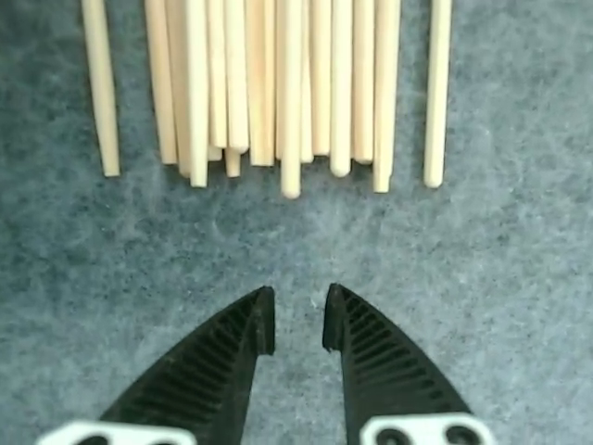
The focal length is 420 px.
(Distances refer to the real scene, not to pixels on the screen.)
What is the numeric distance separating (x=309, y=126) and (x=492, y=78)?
62 mm

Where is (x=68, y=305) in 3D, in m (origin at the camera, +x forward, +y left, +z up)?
(0.124, 0.071, -0.024)

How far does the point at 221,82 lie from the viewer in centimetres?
11.4

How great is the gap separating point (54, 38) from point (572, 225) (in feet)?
0.557

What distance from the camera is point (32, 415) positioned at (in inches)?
4.96

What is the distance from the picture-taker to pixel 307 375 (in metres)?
0.135

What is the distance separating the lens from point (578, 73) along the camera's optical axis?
13.6 cm

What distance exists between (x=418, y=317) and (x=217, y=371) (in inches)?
2.87

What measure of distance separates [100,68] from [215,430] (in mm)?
97

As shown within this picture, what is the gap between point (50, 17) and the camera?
118mm

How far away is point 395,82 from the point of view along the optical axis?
0.404 ft

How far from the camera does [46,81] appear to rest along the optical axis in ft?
0.389

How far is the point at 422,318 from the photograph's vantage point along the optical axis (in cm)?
13.8

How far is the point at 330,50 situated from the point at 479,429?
0.323 feet

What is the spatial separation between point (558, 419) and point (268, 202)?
0.126 m

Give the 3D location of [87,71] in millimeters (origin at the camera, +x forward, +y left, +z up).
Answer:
(119, 63, 43)

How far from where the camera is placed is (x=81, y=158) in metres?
0.121

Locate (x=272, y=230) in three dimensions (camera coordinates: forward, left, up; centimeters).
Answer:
(12.9, 1.1, -0.2)
